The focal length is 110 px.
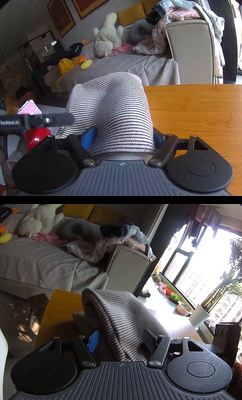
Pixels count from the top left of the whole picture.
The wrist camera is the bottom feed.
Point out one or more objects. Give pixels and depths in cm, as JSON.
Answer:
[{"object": "sofa", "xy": [37, 264], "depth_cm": 53.3}, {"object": "wooden table", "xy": [60, 306], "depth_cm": 23.9}, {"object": "grey-and-black striped garment", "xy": [121, 316], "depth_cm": 16.5}]

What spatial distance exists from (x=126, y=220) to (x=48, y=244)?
3.166 ft

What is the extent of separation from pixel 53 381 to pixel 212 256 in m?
2.886

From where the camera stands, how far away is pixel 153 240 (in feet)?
3.350

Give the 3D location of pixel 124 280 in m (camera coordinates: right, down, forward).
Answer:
(0.019, -0.150, 0.728)

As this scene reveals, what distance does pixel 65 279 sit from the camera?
2.055 feet

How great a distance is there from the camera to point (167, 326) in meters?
0.374

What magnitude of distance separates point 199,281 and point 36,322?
9.380 ft

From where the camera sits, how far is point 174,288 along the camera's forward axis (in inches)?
104.76

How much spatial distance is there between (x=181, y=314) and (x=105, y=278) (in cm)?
182.3

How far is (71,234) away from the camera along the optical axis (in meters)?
0.863

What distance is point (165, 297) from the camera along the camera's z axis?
2303 mm

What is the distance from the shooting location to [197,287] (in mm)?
2135

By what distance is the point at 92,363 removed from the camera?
0.061 meters

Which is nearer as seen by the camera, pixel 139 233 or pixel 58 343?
pixel 58 343

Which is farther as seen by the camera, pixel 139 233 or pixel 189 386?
pixel 139 233

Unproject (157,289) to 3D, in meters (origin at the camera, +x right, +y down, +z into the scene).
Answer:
(0.817, -0.326, 2.479)

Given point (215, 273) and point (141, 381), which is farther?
point (215, 273)
